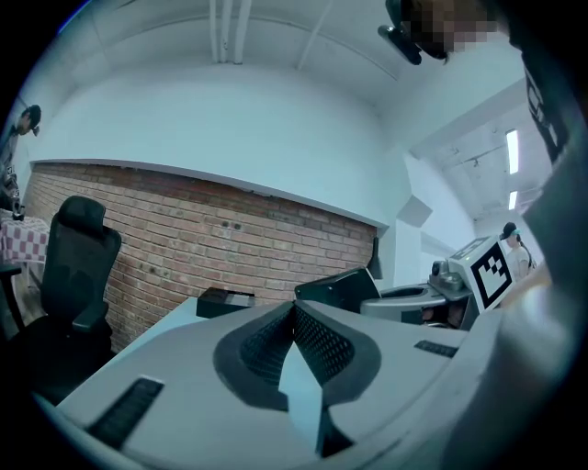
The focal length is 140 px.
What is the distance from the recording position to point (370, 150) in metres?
1.017

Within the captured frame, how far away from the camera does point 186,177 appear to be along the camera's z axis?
2.209 feet

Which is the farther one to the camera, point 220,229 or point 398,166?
point 398,166

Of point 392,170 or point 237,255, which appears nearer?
point 237,255

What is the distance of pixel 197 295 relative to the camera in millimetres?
614

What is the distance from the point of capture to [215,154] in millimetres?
621

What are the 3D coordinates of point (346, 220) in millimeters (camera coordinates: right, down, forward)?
(388, -84, 970)

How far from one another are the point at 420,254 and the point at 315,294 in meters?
1.284

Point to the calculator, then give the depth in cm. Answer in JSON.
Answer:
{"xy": [337, 286], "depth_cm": 17.5}

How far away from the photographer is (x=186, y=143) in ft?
1.881

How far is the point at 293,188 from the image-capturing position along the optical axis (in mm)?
728

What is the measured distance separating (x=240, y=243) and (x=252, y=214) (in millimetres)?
181

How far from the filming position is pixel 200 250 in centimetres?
65.9

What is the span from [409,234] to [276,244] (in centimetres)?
103.0

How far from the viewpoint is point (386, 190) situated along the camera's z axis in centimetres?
98.2

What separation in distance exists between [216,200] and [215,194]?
4.0cm

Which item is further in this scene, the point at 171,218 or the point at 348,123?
the point at 348,123

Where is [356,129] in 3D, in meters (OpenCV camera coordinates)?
(0.570, -0.925, 1.014)
